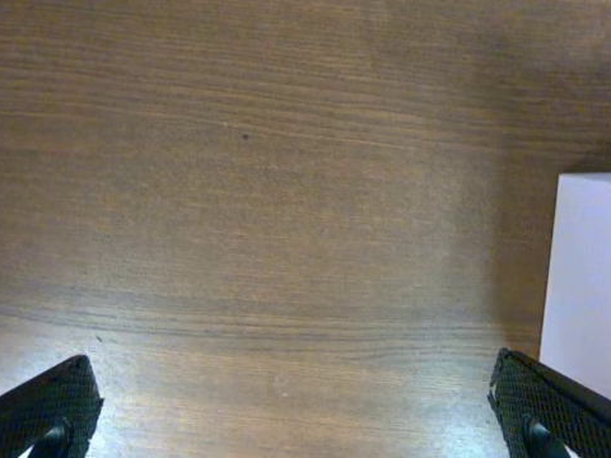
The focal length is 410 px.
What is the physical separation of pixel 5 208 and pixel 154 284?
4.93 inches

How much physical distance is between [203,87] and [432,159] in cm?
17.0

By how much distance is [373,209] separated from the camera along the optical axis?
305 millimetres

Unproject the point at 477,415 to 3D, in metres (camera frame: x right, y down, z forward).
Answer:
(0.143, 0.154, 0.341)

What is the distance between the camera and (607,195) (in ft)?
0.805

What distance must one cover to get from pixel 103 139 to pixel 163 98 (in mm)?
54

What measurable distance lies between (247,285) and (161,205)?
8.9 centimetres

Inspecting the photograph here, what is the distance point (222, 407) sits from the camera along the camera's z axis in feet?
1.122

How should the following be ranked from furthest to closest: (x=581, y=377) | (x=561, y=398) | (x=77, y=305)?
(x=77, y=305) > (x=581, y=377) > (x=561, y=398)

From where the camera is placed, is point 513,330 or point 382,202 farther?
point 513,330

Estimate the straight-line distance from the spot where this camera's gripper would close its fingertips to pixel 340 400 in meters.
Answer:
0.268

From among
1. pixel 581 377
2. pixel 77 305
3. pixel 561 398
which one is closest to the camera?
pixel 561 398

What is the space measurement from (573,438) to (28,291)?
0.366 metres

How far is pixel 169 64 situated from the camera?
0.285 metres

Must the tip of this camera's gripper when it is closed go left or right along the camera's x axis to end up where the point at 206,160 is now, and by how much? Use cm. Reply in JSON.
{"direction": "left", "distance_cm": 7.0}

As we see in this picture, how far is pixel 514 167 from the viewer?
298 mm

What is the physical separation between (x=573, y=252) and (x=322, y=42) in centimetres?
22.3

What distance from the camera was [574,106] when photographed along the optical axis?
0.946 feet

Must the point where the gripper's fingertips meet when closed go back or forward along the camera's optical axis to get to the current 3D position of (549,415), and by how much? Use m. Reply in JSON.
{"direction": "back", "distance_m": 0.019}

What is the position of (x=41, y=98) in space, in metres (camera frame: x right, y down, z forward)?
(-0.189, -0.093, 0.290)

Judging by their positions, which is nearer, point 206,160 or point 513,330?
point 206,160

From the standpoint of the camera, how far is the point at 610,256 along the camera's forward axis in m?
0.244

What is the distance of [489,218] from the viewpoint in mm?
306

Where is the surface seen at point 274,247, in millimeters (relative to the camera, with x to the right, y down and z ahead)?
(-24, 14, 312)

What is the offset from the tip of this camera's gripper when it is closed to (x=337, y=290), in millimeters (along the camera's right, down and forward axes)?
(27, 14, 224)

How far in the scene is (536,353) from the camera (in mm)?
328

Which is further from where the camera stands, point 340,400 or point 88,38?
point 340,400
